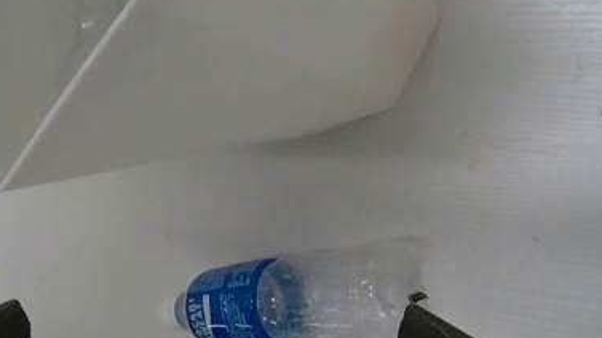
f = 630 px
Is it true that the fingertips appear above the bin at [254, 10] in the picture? no
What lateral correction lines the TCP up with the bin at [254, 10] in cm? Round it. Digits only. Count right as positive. 1
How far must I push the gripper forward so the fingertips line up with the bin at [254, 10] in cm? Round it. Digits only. 13
